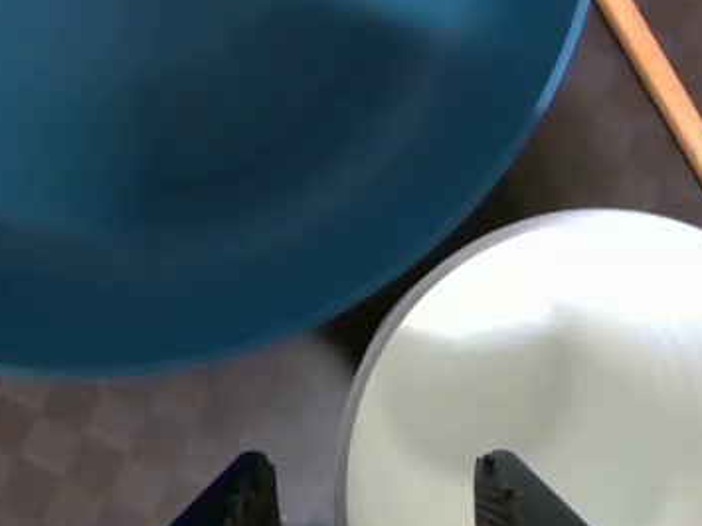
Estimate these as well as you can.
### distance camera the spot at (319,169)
16.1 cm.

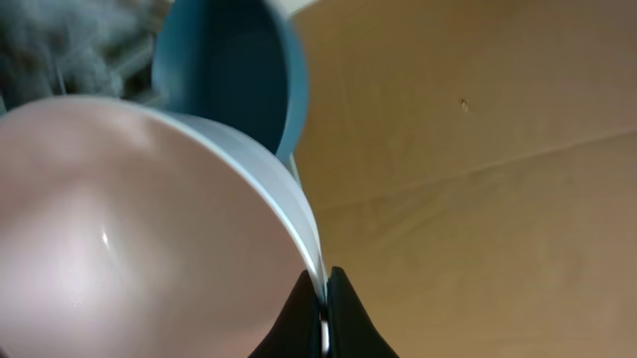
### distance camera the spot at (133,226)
14.1 cm.

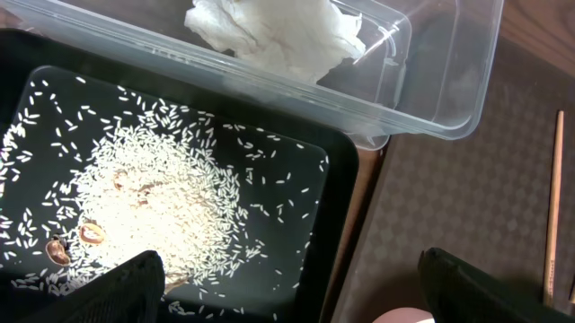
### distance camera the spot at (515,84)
32.2 cm.

